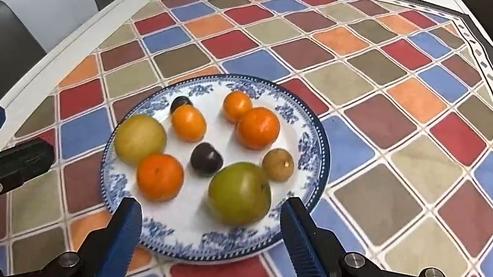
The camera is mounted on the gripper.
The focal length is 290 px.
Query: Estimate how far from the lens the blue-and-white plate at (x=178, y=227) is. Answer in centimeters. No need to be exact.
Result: 23cm
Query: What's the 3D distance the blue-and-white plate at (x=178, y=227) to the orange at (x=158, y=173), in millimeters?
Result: 47mm
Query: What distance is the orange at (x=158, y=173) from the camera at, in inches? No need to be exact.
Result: 9in
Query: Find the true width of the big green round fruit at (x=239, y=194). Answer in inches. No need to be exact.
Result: 2in
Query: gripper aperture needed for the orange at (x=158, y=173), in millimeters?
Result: 40mm
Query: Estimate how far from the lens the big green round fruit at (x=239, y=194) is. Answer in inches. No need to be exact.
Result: 8in
